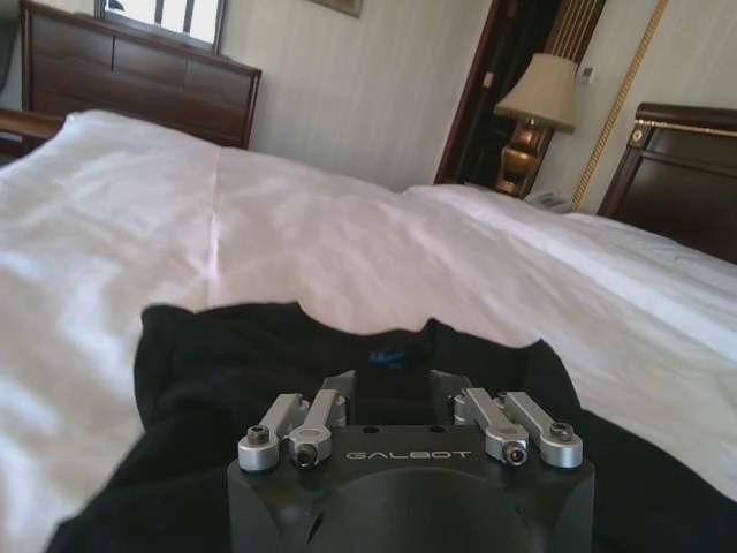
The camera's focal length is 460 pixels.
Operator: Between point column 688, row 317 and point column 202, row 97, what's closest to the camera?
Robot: point column 688, row 317
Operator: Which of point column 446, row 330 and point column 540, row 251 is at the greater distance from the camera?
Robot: point column 540, row 251
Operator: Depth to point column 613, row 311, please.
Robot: 80.9 cm
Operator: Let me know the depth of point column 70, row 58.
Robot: 230.4 cm
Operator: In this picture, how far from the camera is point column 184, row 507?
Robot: 20.4 cm
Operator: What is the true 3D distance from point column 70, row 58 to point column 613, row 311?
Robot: 274.8 cm
